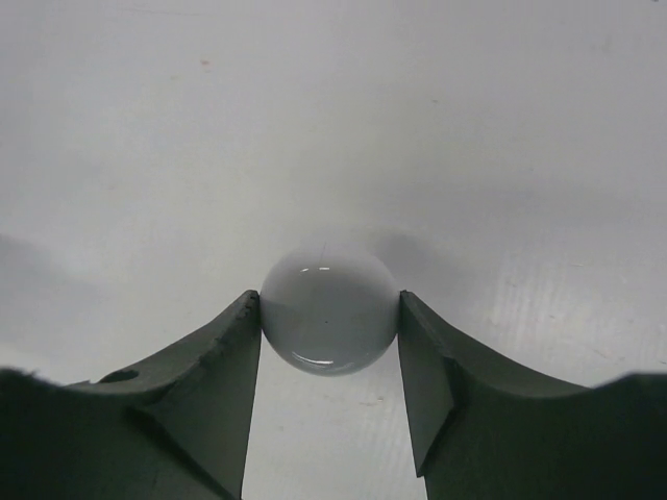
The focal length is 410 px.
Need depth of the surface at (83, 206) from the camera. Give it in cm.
32.3 centimeters or so.
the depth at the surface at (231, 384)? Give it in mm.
That's 102 millimeters.
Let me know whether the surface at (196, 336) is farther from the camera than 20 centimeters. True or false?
False
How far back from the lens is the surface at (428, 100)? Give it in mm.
I'd estimate 249 millimeters.
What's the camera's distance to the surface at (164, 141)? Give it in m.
Around 0.303 meters.
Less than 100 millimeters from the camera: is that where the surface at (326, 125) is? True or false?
False
